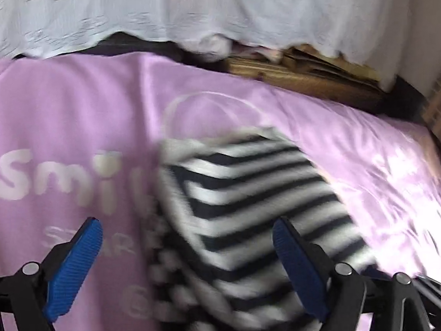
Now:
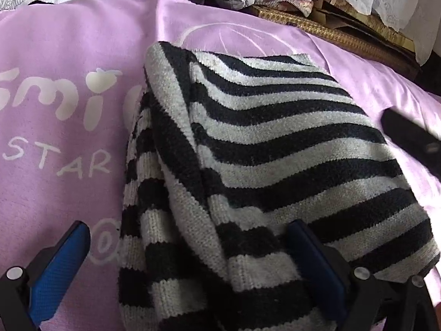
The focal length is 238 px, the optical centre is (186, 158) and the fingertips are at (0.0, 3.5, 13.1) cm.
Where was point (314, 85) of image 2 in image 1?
[282, 166]
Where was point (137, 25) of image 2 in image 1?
[127, 97]
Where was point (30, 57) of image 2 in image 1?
[38, 137]
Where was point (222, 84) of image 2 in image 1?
[210, 182]
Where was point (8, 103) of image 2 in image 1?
[30, 190]
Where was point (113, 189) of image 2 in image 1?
[139, 266]
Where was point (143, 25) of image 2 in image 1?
[132, 98]
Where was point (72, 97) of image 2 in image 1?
[87, 183]
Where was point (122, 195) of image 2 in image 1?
[148, 273]
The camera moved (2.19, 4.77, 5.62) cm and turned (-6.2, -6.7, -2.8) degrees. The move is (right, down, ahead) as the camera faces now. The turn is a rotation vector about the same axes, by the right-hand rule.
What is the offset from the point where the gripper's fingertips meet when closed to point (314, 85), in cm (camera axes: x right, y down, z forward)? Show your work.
In image 1: (282, 166)
Lens distortion: too large to triangulate
Depth by eye ≈ 16.2 cm
Right of the camera ≈ 10.1 cm
Down from the camera ≈ -5.8 cm
From the fingertips = (right, down, depth) − fingertips = (10.1, -5.8, 16.2) − (0.0, 3.5, 13.1) = (10.1, -9.3, 3.1) cm
Between the fingers? no
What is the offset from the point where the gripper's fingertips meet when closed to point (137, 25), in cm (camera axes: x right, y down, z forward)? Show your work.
In image 1: (127, 97)
Lens distortion: too large to triangulate
Depth by eye ≈ 26.8 cm
Right of the camera ≈ -6.3 cm
Down from the camera ≈ -17.2 cm
From the fingertips = (right, down, depth) − fingertips = (-6.3, -17.2, 26.8) − (0.0, 3.5, 13.1) = (-6.3, -20.7, 13.7) cm
Between the fingers? no
